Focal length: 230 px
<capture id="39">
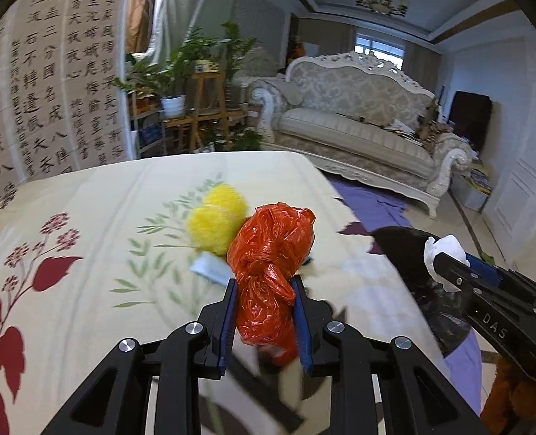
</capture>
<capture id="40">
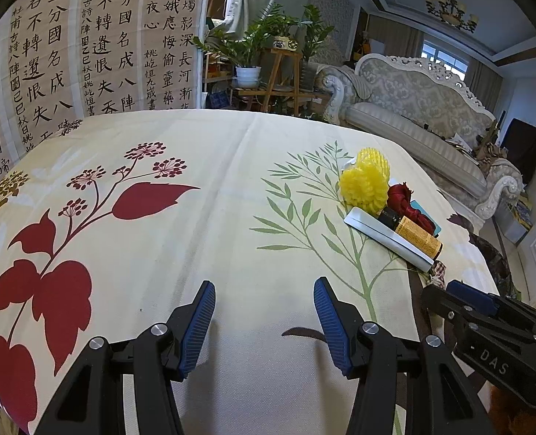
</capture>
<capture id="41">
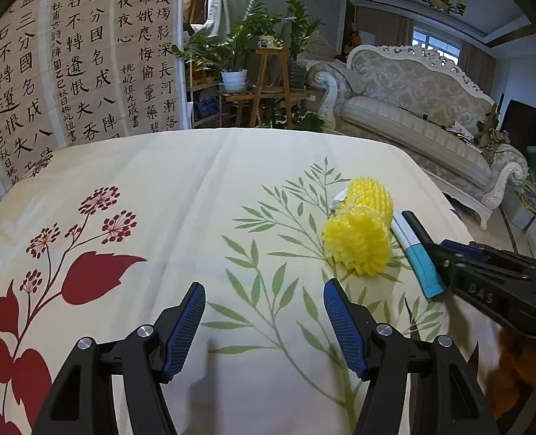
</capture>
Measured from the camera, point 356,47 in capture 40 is 11.6 feet away.
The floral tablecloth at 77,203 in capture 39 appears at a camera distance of 0.9 feet.
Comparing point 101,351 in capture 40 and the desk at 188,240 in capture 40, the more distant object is the desk at 188,240 in capture 40.
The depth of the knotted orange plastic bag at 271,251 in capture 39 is 0.4 feet.
